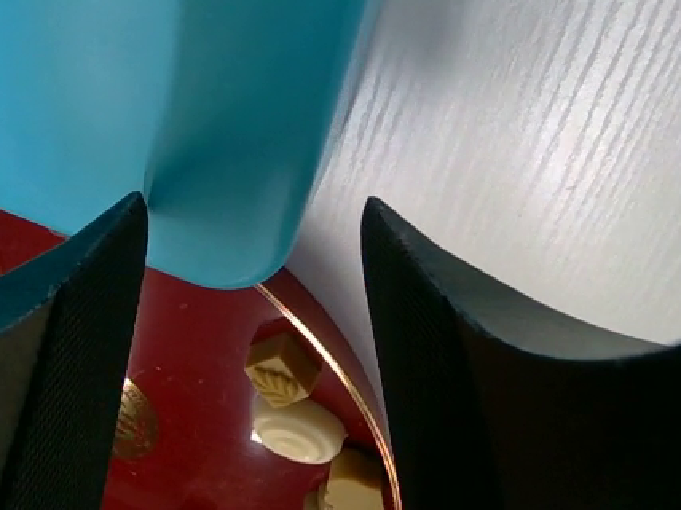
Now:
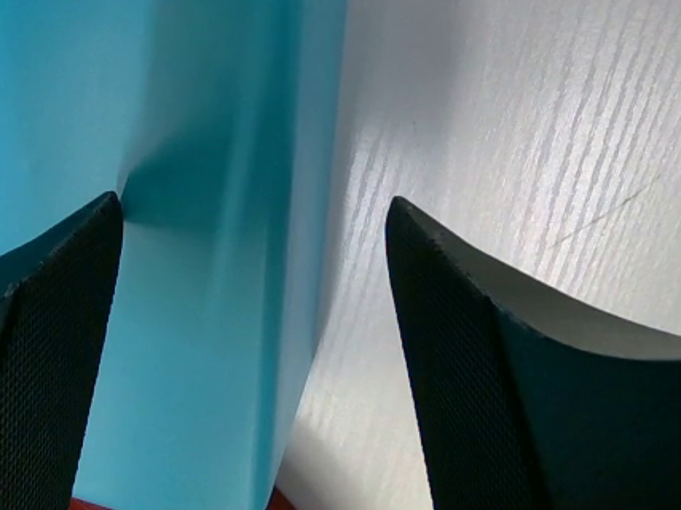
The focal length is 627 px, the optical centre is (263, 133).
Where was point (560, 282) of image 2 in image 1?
[656, 26]
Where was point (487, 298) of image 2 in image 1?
on the gripper
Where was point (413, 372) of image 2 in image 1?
on the gripper
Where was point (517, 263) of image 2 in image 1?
[605, 3]
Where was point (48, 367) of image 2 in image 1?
on the gripper
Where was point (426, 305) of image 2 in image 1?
on the gripper
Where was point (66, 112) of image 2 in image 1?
out of view
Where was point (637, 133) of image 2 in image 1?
out of view
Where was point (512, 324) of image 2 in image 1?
on the gripper
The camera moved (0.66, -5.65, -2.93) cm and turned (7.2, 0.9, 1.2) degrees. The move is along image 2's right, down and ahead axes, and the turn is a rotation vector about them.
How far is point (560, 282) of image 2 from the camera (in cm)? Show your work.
Match in image 1: (656, 26)
Lens distortion: small
Without the rotation = (656, 26) rotated by (-7.2, -0.9, -1.2) degrees = (636, 99)
Parallax in y = 99 - 282 = -183 px
Pixels from centre = 99 - 133 = -34 px
Depth = (focal length · move down - pixels from centre · move ahead) / parallax = (627 · (-5.65) - (-34) · (-2.93)) / (-183) = (-3542.55 - 99.62) / (-183) = -3642.17 / (-183) = 19.9 cm
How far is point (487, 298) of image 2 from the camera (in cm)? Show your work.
Match in image 1: it moves with the camera, so can't triangulate
Depth by eye ≈ 8.4 cm
